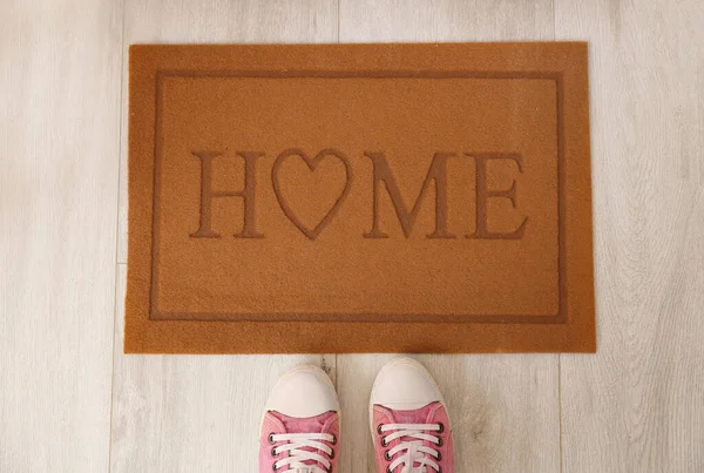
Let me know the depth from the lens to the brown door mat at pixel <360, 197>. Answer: around 93cm
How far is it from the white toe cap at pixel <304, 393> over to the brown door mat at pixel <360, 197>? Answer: around 26cm
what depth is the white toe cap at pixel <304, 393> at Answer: around 91cm
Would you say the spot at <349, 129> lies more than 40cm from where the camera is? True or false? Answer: true
